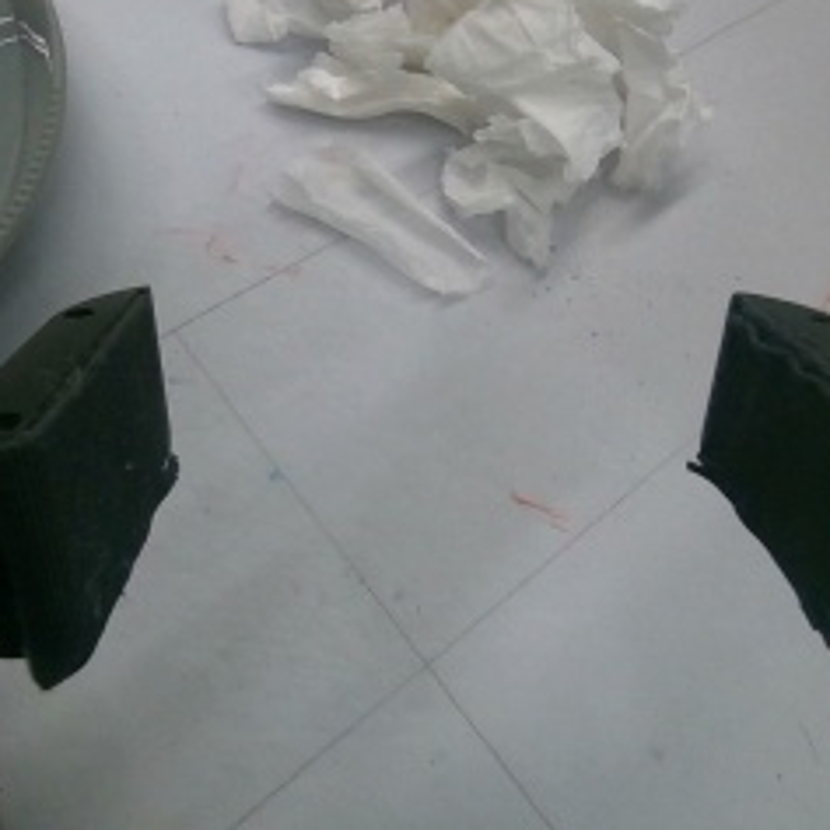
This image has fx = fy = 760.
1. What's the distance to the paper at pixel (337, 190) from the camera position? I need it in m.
0.190 m
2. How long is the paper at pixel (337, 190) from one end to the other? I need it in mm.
56 mm
